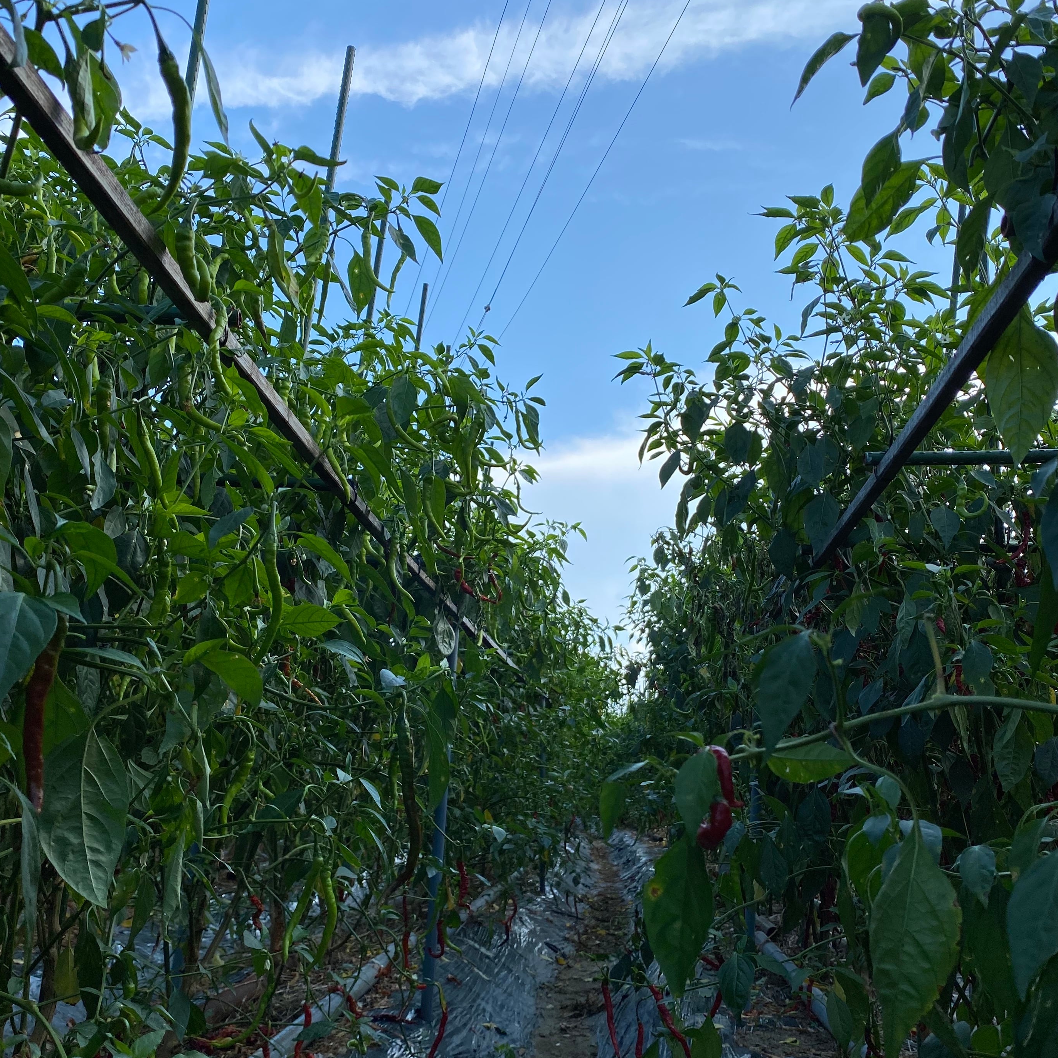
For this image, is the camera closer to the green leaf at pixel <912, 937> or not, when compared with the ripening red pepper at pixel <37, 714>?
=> yes
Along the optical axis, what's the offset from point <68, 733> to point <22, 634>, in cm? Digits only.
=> -13.1
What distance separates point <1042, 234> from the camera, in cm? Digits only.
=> 79.2
